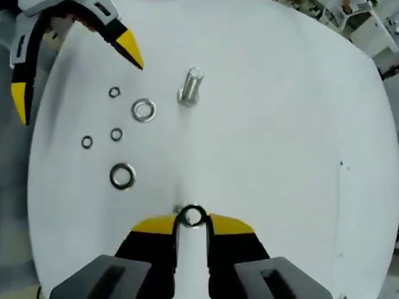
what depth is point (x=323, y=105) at ~334 mm.
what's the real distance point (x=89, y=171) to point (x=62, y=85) ~154 mm.
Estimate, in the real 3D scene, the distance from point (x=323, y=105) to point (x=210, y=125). ~278 mm.
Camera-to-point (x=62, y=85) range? ~226 mm.
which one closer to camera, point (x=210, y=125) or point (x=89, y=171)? Point (x=89, y=171).
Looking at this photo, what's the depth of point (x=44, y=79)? ~225 mm.
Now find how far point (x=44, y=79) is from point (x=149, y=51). ~204 mm.
